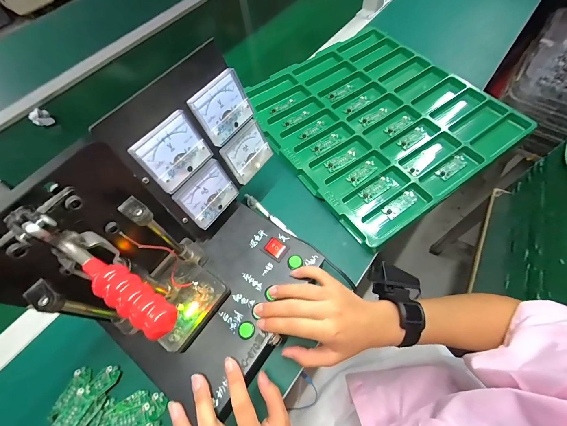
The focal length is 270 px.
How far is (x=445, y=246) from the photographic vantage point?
3.454ft

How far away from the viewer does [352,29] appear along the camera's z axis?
643 mm

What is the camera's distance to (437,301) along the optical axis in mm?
355

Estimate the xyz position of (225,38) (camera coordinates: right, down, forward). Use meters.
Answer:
(-0.263, -0.791, 1.219)

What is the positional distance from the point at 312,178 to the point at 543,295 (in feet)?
1.62

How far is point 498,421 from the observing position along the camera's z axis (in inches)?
9.24

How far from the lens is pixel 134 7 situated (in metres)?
0.81

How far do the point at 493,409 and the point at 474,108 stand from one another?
0.48 metres

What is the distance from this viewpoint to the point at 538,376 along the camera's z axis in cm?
22.4

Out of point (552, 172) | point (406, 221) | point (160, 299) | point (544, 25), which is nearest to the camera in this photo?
point (160, 299)

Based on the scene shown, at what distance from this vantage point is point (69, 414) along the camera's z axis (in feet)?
0.99

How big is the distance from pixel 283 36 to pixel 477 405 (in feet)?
3.69

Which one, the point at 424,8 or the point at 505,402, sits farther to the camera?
the point at 424,8

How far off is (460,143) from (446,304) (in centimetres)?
26.5

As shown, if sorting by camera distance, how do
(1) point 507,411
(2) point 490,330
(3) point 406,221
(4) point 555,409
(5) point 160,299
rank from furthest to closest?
(3) point 406,221
(2) point 490,330
(1) point 507,411
(4) point 555,409
(5) point 160,299

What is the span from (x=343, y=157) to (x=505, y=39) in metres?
0.56

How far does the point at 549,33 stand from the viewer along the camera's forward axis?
0.78 m

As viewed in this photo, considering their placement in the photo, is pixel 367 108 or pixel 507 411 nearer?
pixel 507 411

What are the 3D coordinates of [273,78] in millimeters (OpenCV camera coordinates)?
(-21, -275, 550)

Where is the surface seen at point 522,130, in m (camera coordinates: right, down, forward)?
(0.407, -0.141, 0.458)

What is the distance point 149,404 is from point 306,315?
21.2cm

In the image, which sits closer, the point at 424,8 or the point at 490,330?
the point at 490,330

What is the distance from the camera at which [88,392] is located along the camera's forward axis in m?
0.31
